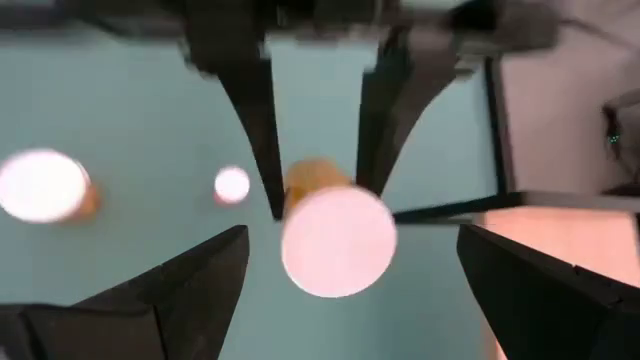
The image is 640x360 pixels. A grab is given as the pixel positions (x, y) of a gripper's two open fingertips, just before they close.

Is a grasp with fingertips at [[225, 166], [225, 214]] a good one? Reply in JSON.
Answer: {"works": true}

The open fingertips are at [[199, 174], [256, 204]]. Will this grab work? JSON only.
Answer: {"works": true}

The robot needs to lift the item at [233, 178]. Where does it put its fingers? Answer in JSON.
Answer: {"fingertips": [[205, 173], [249, 208]]}

